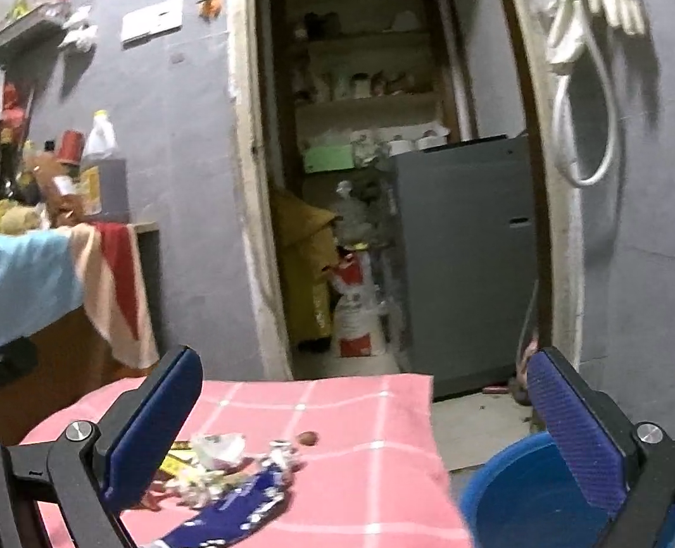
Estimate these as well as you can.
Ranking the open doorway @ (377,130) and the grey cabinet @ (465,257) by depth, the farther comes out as the open doorway.
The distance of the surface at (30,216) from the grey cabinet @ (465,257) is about 118 centimeters.
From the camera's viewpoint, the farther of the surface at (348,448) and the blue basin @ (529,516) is the blue basin @ (529,516).
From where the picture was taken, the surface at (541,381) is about 10 centimeters away.
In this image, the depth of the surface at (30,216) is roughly 59 centimeters.
